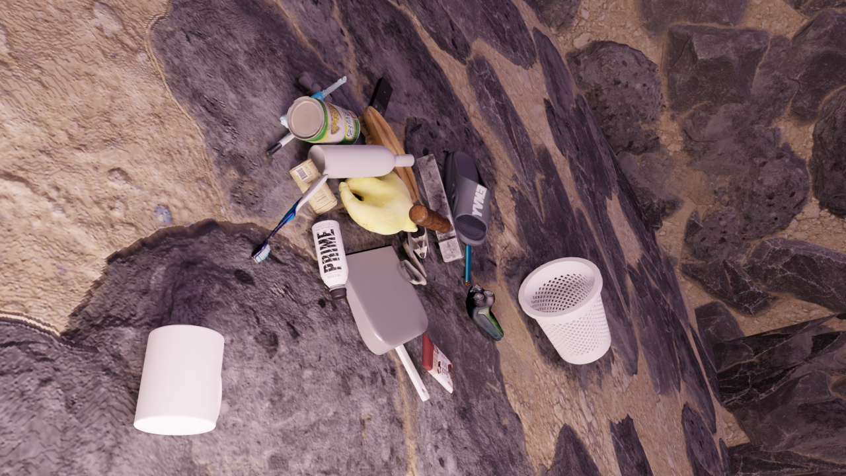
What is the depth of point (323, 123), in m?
0.93
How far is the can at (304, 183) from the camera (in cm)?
91.9
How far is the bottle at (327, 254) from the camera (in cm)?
89.1
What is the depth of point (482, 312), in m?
1.19
